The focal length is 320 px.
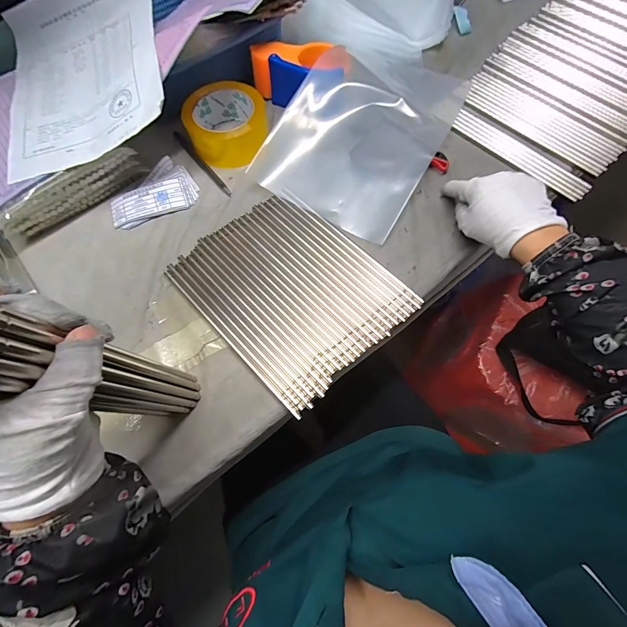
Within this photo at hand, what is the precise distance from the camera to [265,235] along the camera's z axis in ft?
1.307

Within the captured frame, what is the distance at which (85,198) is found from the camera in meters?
0.413

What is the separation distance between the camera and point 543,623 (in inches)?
4.95

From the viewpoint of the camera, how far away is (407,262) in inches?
15.07

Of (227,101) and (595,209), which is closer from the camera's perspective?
(227,101)

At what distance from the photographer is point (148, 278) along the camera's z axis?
0.383 metres

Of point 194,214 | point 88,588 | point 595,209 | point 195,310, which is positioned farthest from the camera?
point 595,209

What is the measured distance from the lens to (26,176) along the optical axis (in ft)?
1.201

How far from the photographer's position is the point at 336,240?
0.392m

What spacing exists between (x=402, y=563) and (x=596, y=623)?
94mm

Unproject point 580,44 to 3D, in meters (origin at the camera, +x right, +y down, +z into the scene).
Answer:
(0.395, -0.398, 0.478)

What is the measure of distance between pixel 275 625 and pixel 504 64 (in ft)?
2.296

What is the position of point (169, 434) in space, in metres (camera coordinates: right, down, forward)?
(-0.145, 0.121, 0.324)

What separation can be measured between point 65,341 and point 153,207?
297mm

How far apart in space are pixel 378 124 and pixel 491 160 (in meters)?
0.162

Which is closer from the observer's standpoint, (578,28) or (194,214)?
(194,214)

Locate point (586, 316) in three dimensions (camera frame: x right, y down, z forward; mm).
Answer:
(241, 3, 286)

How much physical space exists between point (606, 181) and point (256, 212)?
53.96 inches

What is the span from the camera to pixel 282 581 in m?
0.210

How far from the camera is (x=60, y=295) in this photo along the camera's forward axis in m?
0.373

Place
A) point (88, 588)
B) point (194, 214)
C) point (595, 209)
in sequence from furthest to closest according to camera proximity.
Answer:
point (595, 209) > point (194, 214) > point (88, 588)

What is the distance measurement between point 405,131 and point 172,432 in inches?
17.72

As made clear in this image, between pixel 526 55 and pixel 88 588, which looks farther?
pixel 526 55
